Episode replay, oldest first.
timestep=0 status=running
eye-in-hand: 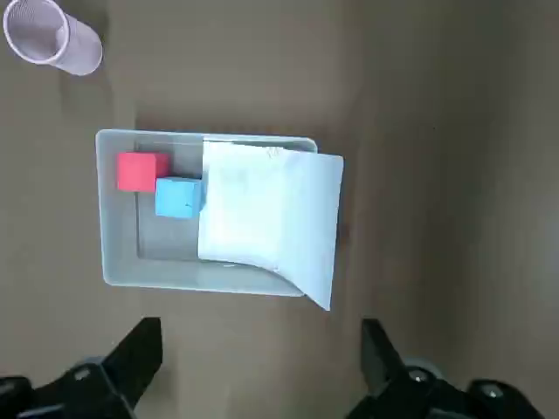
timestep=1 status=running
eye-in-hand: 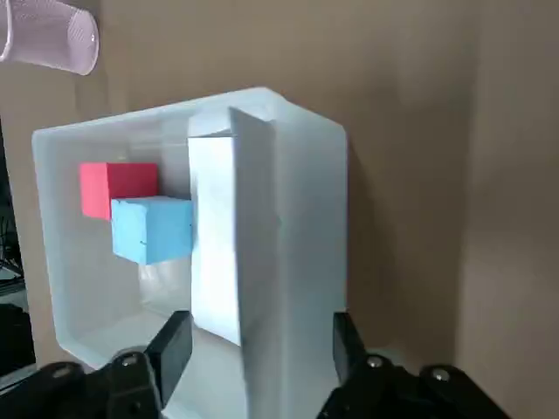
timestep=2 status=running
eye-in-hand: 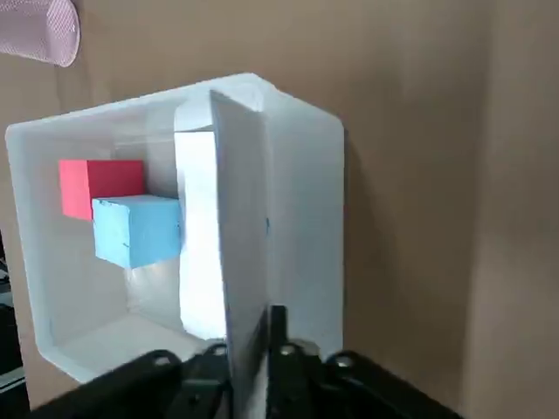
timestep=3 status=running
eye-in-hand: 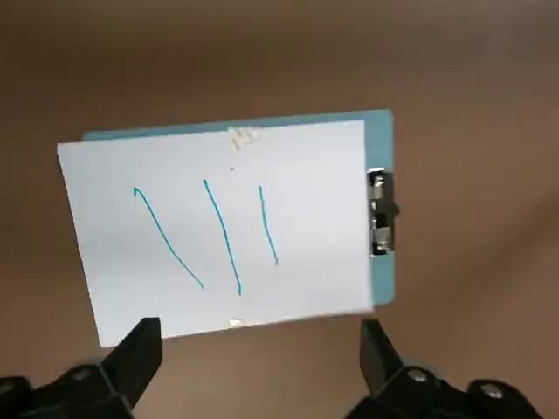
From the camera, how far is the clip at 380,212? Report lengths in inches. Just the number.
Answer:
14.8
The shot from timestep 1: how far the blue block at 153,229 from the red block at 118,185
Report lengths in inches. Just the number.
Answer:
2.9
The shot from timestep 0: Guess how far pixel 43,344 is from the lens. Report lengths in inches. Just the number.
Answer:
26.4
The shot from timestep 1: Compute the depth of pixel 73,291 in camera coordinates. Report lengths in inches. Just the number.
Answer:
15.6
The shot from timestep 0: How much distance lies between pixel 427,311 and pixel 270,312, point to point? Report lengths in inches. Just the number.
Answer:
11.7
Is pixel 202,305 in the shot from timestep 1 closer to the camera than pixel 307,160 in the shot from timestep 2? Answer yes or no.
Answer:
no
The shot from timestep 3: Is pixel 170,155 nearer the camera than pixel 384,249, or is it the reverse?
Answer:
pixel 170,155
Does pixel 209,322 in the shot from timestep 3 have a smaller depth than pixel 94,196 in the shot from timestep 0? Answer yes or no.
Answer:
yes
